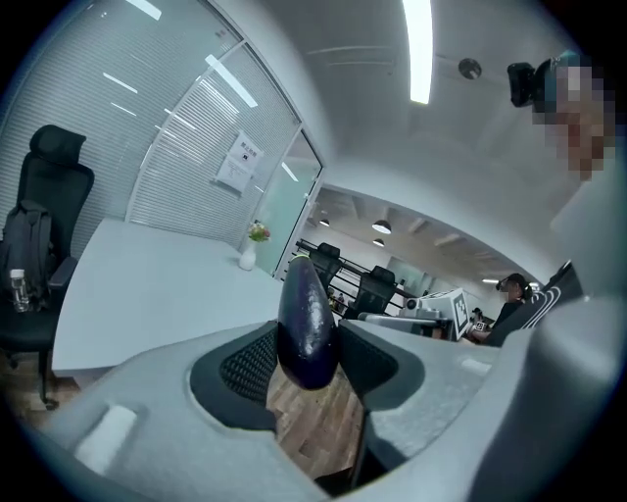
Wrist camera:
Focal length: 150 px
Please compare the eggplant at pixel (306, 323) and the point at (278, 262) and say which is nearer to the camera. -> the eggplant at pixel (306, 323)
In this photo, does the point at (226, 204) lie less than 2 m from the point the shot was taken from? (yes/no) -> yes
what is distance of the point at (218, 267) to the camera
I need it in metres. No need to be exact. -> 0.8 m
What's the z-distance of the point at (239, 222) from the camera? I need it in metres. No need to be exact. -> 1.5 m
